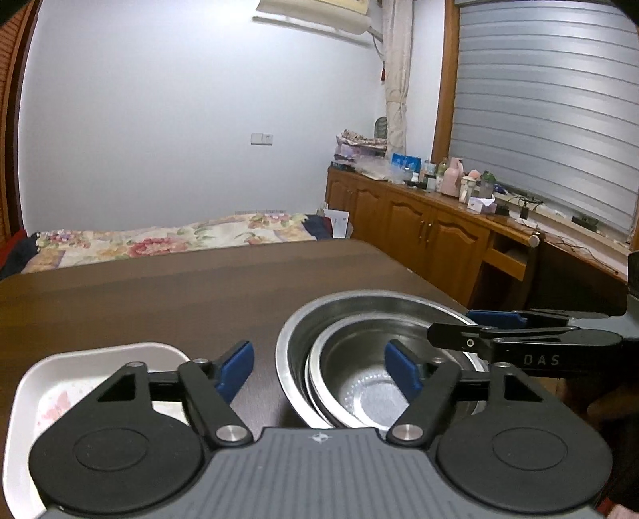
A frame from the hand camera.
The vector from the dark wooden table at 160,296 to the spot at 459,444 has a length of 0.33 metres.
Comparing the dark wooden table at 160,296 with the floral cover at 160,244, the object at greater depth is the floral cover.
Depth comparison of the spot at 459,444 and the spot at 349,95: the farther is the spot at 349,95.
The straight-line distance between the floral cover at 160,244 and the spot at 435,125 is 1.82 metres.
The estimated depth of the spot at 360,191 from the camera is 1.97 metres.
